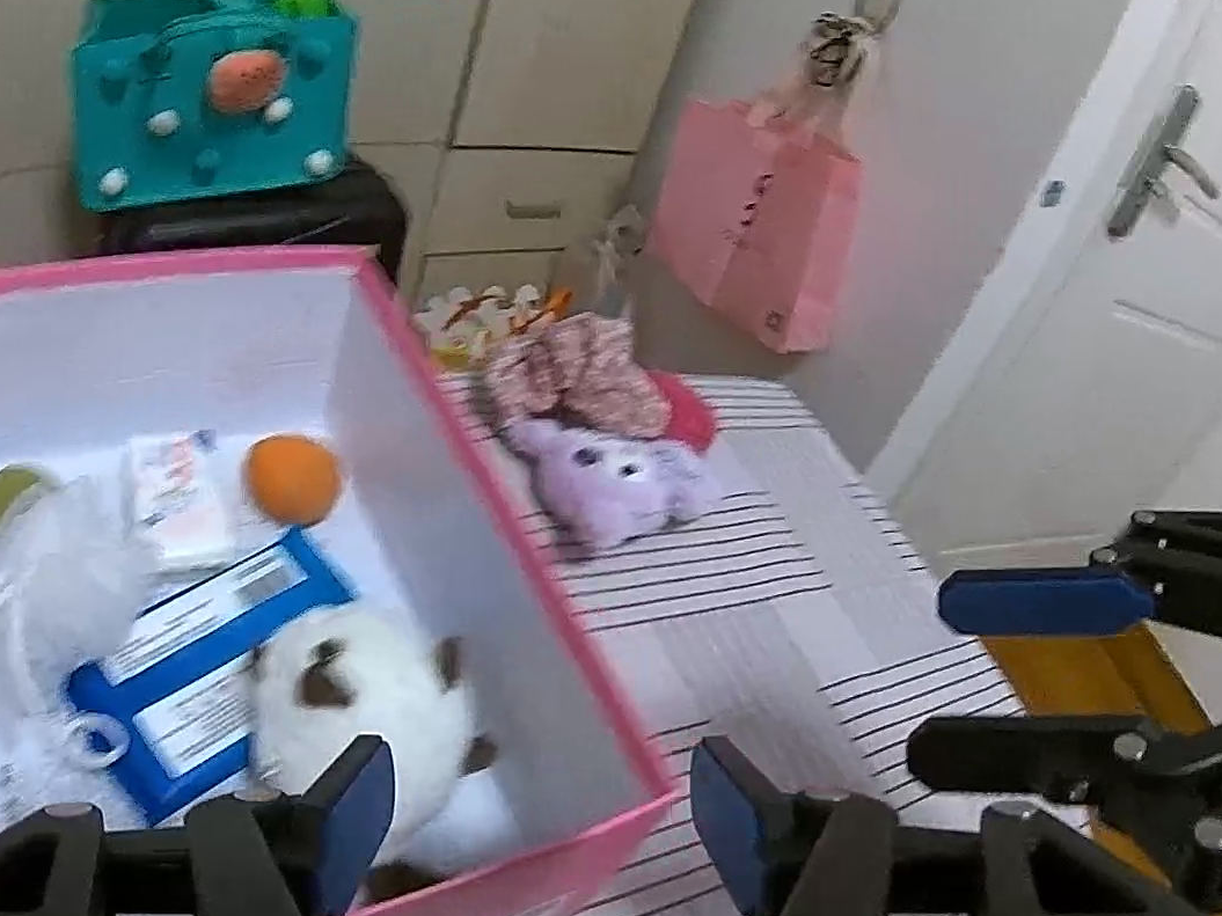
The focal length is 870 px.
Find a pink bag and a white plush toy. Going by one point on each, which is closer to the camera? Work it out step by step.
Pink bag: pixel (758, 200), depth ≈ 99.8 cm
White plush toy: pixel (339, 676), depth ≈ 25.6 cm
Compare the depths: 25.6 < 99.8
Answer: white plush toy
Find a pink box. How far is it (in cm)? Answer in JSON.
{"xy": [31, 363], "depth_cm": 32.5}
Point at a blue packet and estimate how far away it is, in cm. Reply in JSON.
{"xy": [178, 693], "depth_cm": 29.6}
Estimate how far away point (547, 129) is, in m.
1.160
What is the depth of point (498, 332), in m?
1.325
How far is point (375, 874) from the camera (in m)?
0.283
